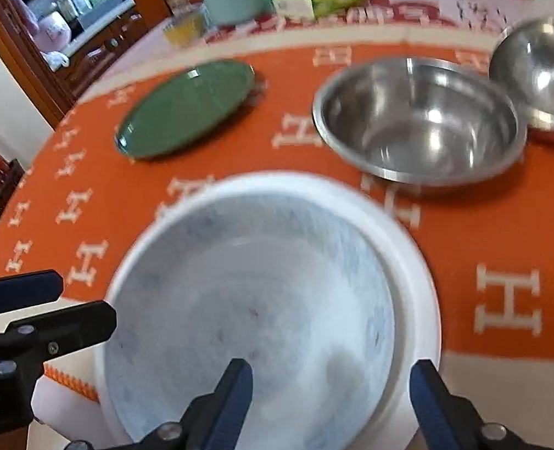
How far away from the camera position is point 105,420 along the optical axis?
0.634 feet

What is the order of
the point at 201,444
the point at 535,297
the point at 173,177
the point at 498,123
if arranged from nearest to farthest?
the point at 201,444 → the point at 535,297 → the point at 498,123 → the point at 173,177

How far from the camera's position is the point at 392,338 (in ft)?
0.483

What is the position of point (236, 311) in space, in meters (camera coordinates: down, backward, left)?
(0.053, -0.202, 0.026)

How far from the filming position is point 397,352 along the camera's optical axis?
15.4cm

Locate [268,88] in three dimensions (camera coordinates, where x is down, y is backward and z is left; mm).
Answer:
(-156, -360, 14)

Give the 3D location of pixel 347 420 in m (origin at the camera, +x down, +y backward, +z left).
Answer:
(0.095, -0.142, -0.033)

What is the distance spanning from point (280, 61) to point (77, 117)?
39.6 centimetres

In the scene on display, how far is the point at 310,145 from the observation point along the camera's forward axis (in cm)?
28.3

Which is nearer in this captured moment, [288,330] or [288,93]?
[288,330]

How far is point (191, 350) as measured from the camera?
19.6 cm

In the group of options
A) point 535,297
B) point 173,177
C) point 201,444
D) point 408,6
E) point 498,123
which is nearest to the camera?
point 201,444

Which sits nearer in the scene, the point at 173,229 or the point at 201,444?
the point at 201,444

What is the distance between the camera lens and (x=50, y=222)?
35.4cm

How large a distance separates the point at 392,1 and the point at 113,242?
563mm

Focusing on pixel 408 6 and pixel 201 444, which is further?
pixel 408 6

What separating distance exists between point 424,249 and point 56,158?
539 millimetres

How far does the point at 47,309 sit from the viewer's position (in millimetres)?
274

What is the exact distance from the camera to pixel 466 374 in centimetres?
14.9

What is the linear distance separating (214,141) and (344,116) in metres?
0.136

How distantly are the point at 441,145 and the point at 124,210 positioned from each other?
11.44 inches

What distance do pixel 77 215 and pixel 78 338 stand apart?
10.59 inches

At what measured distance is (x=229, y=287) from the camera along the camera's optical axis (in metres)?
0.213
